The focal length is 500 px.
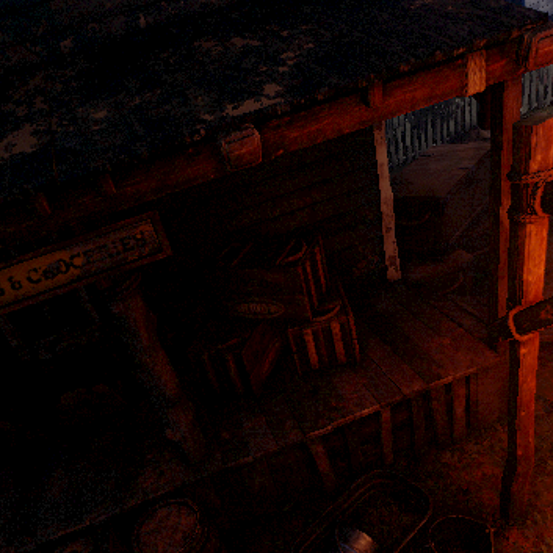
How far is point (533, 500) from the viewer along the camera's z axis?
4.41 m

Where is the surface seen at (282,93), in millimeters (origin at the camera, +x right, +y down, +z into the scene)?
(25, -1012, 3060)

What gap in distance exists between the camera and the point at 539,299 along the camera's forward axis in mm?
3296

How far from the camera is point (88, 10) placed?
177 inches

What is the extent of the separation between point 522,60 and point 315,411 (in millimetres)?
3074

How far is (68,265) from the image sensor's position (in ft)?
10.5

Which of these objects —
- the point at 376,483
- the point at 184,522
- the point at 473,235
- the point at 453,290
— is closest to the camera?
the point at 184,522

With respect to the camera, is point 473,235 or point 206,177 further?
point 473,235

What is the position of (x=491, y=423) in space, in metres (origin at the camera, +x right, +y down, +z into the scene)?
(2.26, 1.59, 5.22)

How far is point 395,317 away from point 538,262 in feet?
8.64

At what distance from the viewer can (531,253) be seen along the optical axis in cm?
310

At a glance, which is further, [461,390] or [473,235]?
[473,235]

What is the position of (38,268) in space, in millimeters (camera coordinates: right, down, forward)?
(-1517, -30, 3156)

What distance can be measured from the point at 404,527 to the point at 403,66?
12.4ft

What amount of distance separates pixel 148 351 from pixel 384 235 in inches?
137

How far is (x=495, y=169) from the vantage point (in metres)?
4.19

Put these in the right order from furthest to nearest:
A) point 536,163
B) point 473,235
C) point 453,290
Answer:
point 473,235 > point 453,290 > point 536,163

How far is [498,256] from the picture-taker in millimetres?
4447

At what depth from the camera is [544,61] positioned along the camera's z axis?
3315mm

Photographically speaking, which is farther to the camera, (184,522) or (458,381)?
(458,381)

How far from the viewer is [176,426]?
161 inches

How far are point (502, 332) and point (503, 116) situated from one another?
1.64 m

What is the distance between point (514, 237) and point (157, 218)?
2193 millimetres
